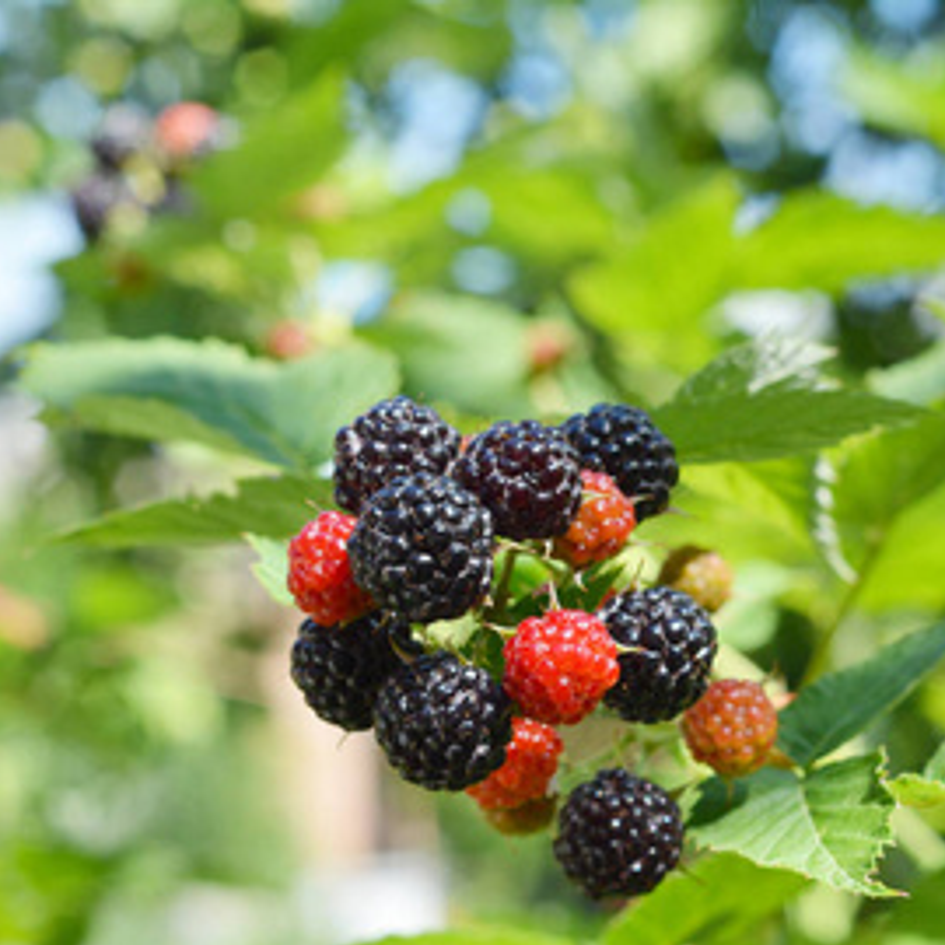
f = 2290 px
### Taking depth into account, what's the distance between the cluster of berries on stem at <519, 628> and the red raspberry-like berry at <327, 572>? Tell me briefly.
That's roughly 1.9 cm.

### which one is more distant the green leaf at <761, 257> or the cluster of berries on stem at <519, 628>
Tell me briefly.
The green leaf, I'd say.

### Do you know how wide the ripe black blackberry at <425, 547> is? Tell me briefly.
Best guess: 1.4 cm.

